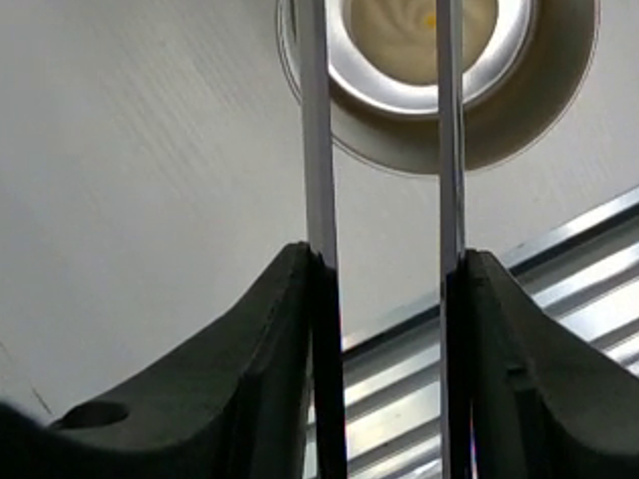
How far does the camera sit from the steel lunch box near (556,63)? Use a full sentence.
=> From the look of it, the steel lunch box near (556,63) is 29 centimeters from the camera.
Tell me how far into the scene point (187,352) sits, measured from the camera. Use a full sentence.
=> The image puts point (187,352) at a depth of 9 centimeters.
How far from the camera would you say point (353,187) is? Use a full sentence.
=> Point (353,187) appears at a camera distance of 36 centimeters.
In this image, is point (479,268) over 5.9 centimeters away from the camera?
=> yes
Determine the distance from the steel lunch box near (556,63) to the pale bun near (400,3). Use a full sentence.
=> As the crow flies, the steel lunch box near (556,63) to the pale bun near (400,3) is 6 centimeters.
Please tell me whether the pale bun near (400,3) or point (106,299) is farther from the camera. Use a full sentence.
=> Depth comparison of the pale bun near (400,3) and point (106,299): the farther is point (106,299).
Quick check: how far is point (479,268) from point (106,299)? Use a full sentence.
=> Taking depth into account, point (479,268) and point (106,299) are 29 centimeters apart.
